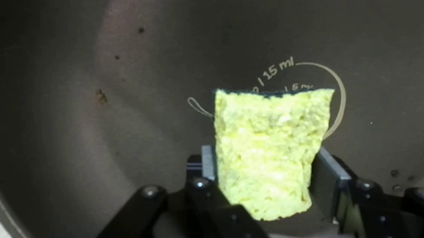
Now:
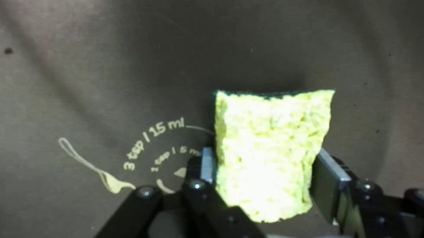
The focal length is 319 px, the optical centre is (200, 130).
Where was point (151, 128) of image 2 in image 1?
[263, 73]
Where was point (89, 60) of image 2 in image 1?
[205, 22]
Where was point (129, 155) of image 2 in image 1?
hidden
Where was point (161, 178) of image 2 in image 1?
hidden
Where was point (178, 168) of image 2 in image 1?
hidden
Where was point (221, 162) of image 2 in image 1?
moved
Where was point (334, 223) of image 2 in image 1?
on the gripper
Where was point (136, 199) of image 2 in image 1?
on the gripper
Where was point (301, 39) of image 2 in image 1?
out of view
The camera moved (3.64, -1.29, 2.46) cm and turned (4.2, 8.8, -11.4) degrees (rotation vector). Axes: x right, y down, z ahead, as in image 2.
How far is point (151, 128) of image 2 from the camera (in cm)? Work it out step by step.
Same point in image 1: (263, 73)
Lens distortion: small
Without the rotation = (263, 73) rotated by (-4.2, -8.8, 11.4) degrees = (221, 106)
Disparity in x = 221 − 151 = 70 px
Pixels from centre = 221 − 200 = 21 px
Depth = (focal length × move right − pixels from centre × move ahead) ÷ disparity = (319 × 3.64 − 21 × 2.46) ÷ 70 = (1161.16 − 51.66) ÷ 70 = 1109.5 ÷ 70 = 15.8 cm
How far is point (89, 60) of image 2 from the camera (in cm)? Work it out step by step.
Same point in image 1: (205, 22)
Lens distortion: small
Without the rotation = (205, 22) rotated by (-4.2, -8.8, 11.4) degrees = (175, 45)
Disparity in x = 175 − 89 = 86 px
Pixels from centre = 175 − 200 = -25 px
Depth = (focal length × move right − pixels from centre × move ahead) ÷ disparity = (319 × 3.64 − (-25) × 2.46) ÷ 86 = (1161.16 − (-61.5)) ÷ 86 = 1222.66 ÷ 86 = 14.2 cm
